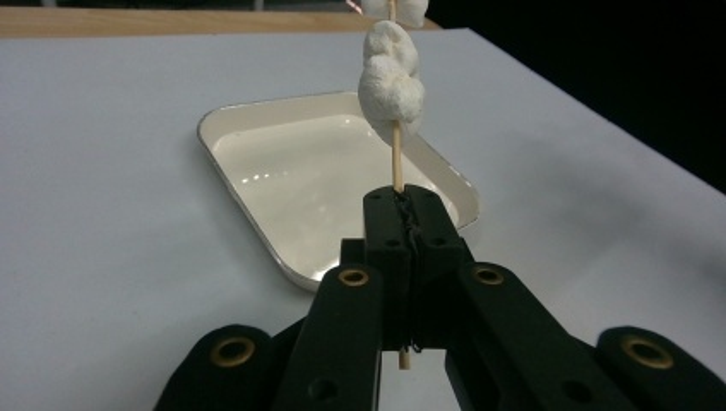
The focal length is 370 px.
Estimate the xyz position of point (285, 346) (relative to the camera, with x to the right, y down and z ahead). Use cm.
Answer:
(-1.3, 2.4, 6.2)

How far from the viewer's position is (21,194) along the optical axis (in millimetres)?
182

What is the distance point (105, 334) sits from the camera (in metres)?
0.150

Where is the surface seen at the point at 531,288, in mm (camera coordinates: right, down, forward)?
(109, 53, 236)

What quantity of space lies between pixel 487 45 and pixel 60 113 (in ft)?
1.730

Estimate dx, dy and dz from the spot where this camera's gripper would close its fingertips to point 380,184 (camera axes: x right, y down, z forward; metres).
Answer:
(0.003, -0.021, 0.148)

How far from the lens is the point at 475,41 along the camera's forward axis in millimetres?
548

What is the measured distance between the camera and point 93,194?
0.193 metres

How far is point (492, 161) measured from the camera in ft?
1.078

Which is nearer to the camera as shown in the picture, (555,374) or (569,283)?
(555,374)

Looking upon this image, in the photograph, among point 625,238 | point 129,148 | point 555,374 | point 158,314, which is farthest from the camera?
point 625,238

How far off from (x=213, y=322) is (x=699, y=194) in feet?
1.663

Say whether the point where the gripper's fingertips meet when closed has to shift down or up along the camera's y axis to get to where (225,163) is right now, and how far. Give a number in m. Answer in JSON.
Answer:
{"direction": "up", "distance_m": 0.033}

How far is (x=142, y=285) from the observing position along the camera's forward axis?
0.552 ft

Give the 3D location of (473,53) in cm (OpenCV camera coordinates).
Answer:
(15.4, -20.8, 50.9)

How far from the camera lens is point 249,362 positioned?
0.055 meters

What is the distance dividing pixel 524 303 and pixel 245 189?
18.8 centimetres

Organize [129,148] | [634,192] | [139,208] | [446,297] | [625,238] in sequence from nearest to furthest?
[446,297] → [139,208] → [129,148] → [625,238] → [634,192]

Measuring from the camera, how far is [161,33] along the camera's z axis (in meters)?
0.356

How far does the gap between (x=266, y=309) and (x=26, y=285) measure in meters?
0.099

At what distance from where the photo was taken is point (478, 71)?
18.40 inches

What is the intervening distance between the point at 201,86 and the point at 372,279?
0.269 meters

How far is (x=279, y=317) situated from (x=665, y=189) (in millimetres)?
427

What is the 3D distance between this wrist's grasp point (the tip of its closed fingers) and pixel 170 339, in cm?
11.3

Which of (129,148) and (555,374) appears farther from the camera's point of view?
(129,148)

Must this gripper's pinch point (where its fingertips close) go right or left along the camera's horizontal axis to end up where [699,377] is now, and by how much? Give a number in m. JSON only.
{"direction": "right", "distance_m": 0.036}
